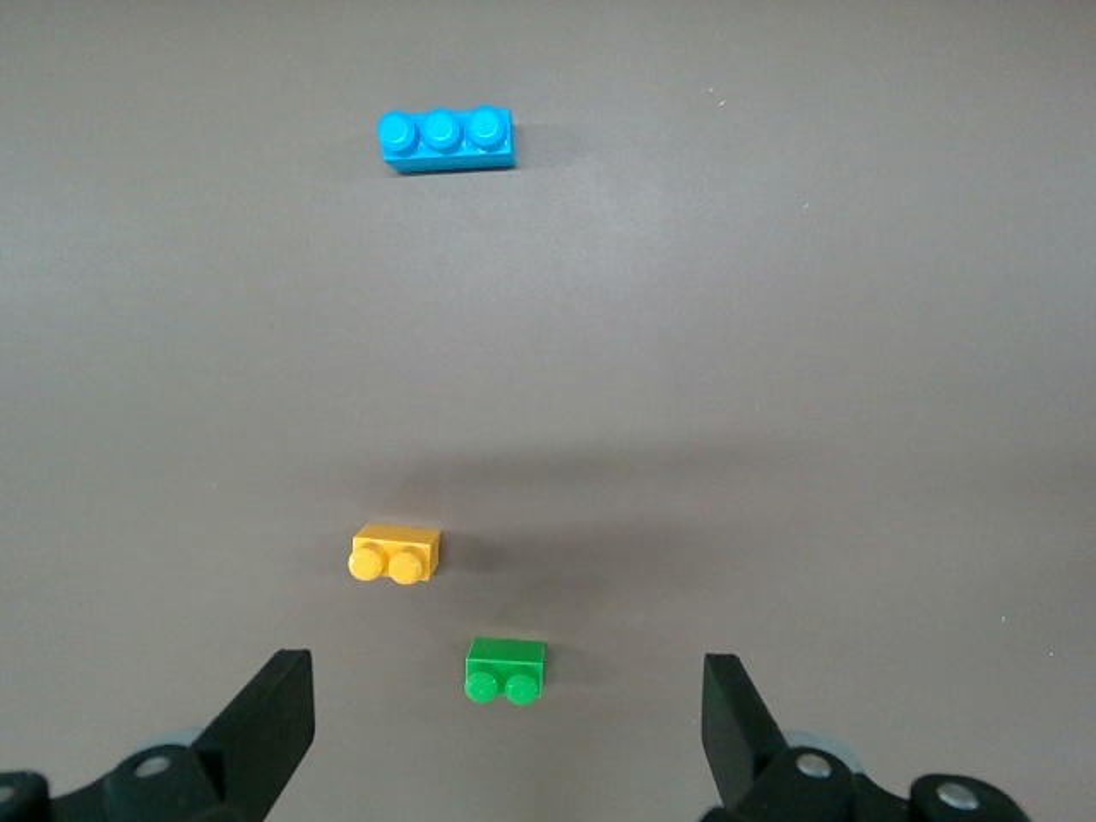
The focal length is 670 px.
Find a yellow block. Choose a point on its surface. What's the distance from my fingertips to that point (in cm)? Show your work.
Where the fingertips would meet: at (511, 669), depth ≈ 16.4 cm
Yellow block: at (398, 552), depth ≈ 51.6 cm
Ahead = object depth − fingertip depth = 51.6 − 16.4 = 35.2 cm
Right of the fingertips ≈ -11.0 cm
Down from the fingertips ≈ 4.2 cm
Distance = √(ahead² + right² + down²) = √(35.2² + (-11.0)² + 4.2²) = 37.1 cm
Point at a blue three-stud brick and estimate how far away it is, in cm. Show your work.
Location: (439, 141)
Opposite edges: (381, 143), (513, 136)
Apparent span = √((513 − 381)² + (143 − 136)²) = 132 px
Physical span ≈ 9.2 cm
Depth = focal length × physical span ÷ apparent span = 670 × 9.2 ÷ 132 = 46.7 cm
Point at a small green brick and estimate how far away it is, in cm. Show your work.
Location: (500, 667)
Opposite edges: (465, 669), (542, 674)
Apparent span = √((542 − 465)² + (674 − 669)²) = 77 px
Physical span ≈ 6.2 cm
Depth = focal length × physical span ÷ apparent span = 670 × 6.2 ÷ 77 = 53.9 cm
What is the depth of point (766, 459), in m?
0.539
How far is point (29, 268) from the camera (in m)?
0.533
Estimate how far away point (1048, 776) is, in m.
0.574
